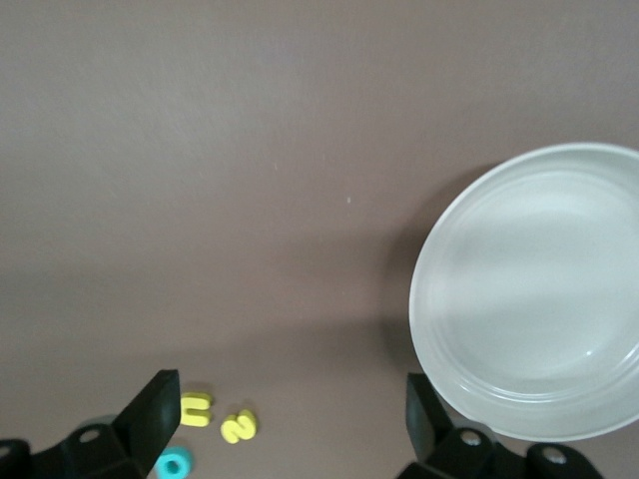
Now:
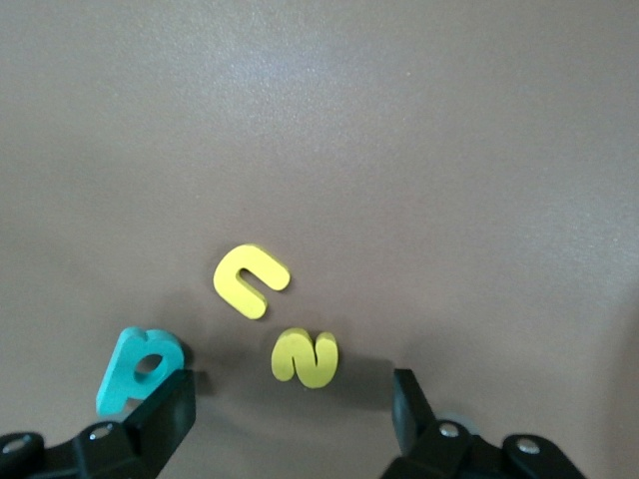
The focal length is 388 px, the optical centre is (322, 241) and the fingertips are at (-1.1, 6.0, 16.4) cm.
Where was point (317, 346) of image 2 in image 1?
[239, 421]
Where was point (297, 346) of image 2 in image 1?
[230, 426]
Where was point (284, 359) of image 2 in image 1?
[228, 435]
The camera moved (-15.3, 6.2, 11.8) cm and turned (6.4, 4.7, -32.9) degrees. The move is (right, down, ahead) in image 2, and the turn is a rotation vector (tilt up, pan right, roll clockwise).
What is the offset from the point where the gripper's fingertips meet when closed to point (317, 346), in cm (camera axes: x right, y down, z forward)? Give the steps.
Same point in image 1: (239, 421)
Lens distortion: small
Corrected for the turn = (239, 421) rotated by (-6.4, -4.7, 32.9) degrees = (96, 389)
Disparity in x = 96 − 317 = -221 px
Pixels from centre = 96 − 322 = -226 px
Depth = (focal length × move right − pixels from centre × move ahead) ÷ disparity = (388 × (-15.3) − (-226) × 11.8) ÷ (-221) = (-5936.4 − (-2666.8)) ÷ (-221) = -3269.6 ÷ (-221) = 14.8 cm
Right of the camera = (x − centre x) × depth ÷ focal length = (317 − 322) × 14.8 ÷ 388 = -0.2 cm
Down from the camera = (y − centre y) × depth ÷ focal length = (346 − 241) × 14.8 ÷ 388 = 4.0 cm
Offset = (right, down, depth) − fingertips = (-0.2, 4.0, 14.8) − (-1.1, 6.0, 16.4) = (0.9, -2.0, -1.6) cm
Between the fingers? no
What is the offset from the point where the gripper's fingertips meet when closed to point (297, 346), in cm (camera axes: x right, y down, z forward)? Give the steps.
Same point in image 1: (230, 426)
Lens distortion: small
Corrected for the turn = (230, 426) rotated by (-6.4, -4.7, 32.9) degrees = (84, 389)
Disparity in x = 84 − 297 = -213 px
Pixels from centre = 84 − 322 = -238 px
Depth = (focal length × move right − pixels from centre × move ahead) ÷ disparity = (388 × (-15.3) − (-238) × 11.8) ÷ (-213) = (-5936.4 − (-2808.4)) ÷ (-213) = -3128 ÷ (-213) = 14.7 cm
Right of the camera = (x − centre x) × depth ÷ focal length = (297 − 322) × 14.7 ÷ 388 = -0.9 cm
Down from the camera = (y − centre y) × depth ÷ focal length = (346 − 241) × 14.7 ÷ 388 = 4.0 cm
Offset = (right, down, depth) − fingertips = (-0.9, 4.0, 14.7) − (-1.1, 6.0, 16.4) = (0.2, -2.0, -1.7) cm
Between the fingers? no
